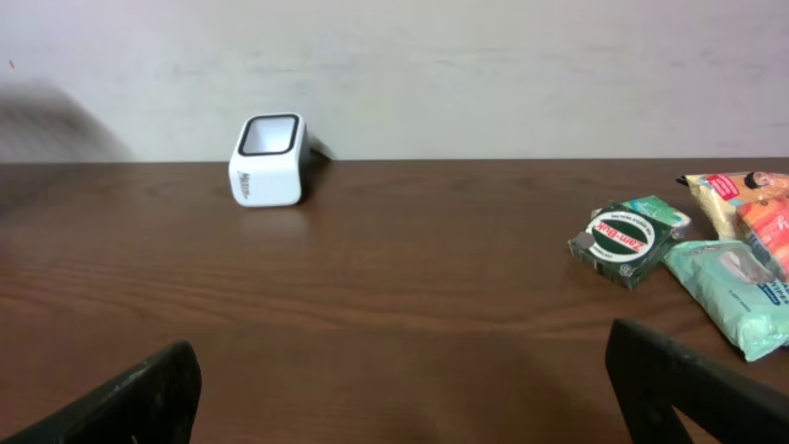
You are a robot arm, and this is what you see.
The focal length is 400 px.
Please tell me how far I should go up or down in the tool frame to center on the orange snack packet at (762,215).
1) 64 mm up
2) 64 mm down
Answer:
2
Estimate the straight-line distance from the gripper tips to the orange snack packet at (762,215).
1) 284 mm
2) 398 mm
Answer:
2
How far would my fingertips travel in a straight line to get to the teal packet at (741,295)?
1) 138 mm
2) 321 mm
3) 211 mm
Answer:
2
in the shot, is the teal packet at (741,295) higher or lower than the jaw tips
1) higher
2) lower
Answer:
1
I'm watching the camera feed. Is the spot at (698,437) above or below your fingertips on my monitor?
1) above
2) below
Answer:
2
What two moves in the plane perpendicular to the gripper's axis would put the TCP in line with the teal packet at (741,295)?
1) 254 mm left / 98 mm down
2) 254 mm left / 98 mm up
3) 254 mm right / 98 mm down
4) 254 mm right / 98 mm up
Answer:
3
